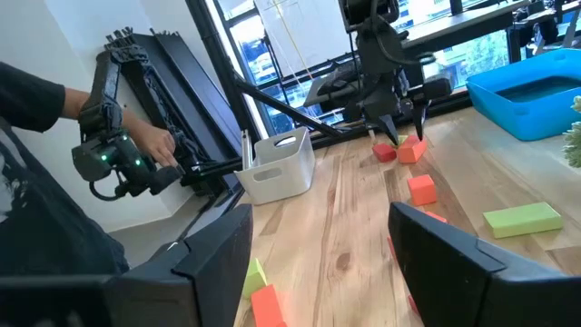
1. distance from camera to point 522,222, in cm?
29.8
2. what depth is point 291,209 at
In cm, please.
52.9
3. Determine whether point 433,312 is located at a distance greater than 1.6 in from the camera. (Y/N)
Y
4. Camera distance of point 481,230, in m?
0.328
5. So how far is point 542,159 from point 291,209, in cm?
38.1
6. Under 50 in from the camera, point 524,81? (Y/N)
Y
